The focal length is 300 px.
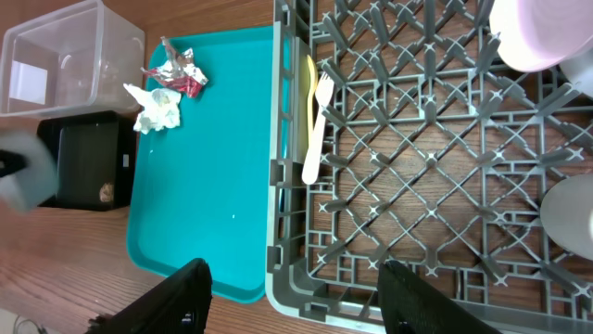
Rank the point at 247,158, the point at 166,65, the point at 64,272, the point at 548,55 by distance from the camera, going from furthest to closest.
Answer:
the point at 64,272 → the point at 166,65 → the point at 247,158 → the point at 548,55

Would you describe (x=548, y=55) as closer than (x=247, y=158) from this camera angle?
Yes

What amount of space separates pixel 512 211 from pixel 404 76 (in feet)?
0.62

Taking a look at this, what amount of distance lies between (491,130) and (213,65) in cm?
41.9

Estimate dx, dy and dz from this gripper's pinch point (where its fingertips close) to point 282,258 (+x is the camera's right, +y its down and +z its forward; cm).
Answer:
(-1.3, 7.1, 24.9)

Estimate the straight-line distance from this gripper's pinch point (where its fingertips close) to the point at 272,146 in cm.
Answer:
24.8

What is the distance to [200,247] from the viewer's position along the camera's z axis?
49.1 centimetres

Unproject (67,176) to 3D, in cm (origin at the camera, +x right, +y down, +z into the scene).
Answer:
(-50.2, 2.5, 66.0)

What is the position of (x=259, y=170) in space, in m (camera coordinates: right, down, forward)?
(-0.051, 0.007, 0.455)

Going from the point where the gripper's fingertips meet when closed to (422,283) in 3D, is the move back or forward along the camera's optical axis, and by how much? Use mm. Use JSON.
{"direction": "back", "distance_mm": 21}

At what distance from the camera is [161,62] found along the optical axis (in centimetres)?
56.0

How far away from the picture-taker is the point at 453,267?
329 mm

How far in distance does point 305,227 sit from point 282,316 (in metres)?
0.14

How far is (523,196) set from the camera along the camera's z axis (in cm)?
30.7

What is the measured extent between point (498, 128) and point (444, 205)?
0.10 meters

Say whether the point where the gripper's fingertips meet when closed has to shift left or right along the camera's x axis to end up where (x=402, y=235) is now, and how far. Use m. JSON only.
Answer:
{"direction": "right", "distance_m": 0.128}

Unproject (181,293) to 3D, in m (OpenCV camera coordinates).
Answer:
(-0.027, 0.031, 0.072)

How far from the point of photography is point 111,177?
59.6cm

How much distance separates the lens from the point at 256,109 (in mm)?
466

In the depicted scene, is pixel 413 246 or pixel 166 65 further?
pixel 166 65

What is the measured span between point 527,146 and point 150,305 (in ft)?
1.22

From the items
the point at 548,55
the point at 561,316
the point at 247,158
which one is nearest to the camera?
the point at 548,55

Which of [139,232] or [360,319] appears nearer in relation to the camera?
[360,319]

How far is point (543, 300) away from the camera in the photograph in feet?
0.97

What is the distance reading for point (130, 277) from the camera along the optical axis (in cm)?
55.9

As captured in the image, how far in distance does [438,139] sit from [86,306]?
2.350 ft

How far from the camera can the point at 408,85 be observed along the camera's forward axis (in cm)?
36.8
